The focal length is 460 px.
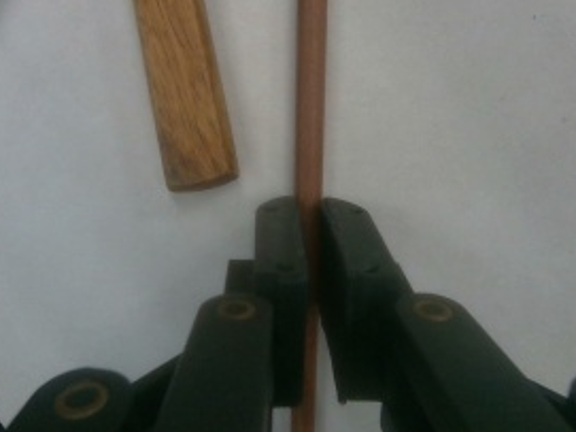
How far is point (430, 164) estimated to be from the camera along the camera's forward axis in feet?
0.36

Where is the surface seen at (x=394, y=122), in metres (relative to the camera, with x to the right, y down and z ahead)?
(0.025, -0.022, 0.109)

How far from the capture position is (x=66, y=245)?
10.8 centimetres

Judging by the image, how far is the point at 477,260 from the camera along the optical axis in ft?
0.37

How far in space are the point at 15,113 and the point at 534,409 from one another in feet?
0.38

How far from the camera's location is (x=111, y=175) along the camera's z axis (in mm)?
107

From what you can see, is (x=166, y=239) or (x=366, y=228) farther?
(x=166, y=239)

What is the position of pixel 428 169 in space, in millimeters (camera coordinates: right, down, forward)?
(33, -11, 110)

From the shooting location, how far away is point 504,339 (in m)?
0.11

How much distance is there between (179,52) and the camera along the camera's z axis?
0.10 metres

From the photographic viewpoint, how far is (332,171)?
10.9cm

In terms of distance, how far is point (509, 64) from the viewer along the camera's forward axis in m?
0.11

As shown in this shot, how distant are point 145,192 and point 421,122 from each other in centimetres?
6.7

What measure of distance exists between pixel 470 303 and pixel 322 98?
60 millimetres

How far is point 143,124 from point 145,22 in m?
0.02

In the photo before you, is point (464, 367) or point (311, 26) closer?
point (464, 367)

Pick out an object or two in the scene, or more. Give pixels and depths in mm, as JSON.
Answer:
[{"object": "thin brown chopstick", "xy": [309, 75], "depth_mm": 105}]

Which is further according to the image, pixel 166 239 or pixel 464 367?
pixel 166 239
